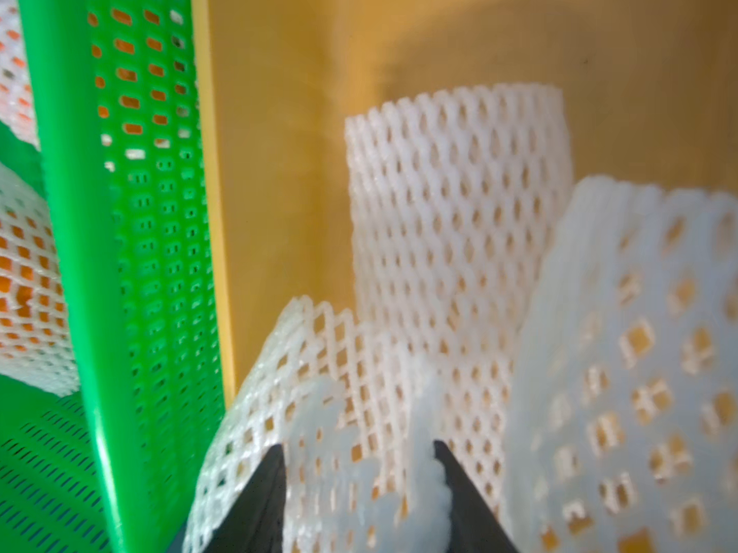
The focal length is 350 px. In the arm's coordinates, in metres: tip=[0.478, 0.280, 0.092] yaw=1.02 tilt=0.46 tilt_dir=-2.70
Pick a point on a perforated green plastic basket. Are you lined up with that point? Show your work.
Perforated green plastic basket: at (52, 486)
Where the gripper would land: (351, 470)
Gap right in the image ≈ -0.203 m
Gap up in the image ≈ -0.095 m
Image right, in the arm's axes = (cos(yaw), sin(yaw)) = (cos(1.02), sin(1.02)) = (0.523, 0.852)
Image up, in the arm's axes = (-sin(yaw), cos(yaw)) = (-0.852, 0.523)
Move = gap right × image right + gap up × image up = -0.203 × (0.523, 0.852) + (-0.095) × (-0.852, 0.523) = (-0.025, -0.223) m
New position = tip + move = (0.478, 0.280) + (-0.025, -0.223) = (0.453, 0.057) m
Length of the move = √((-0.025)² + (-0.223)²) = 0.224 m
Lined up (within 0.02 m)? 0.224 ≥ 0.02, so no
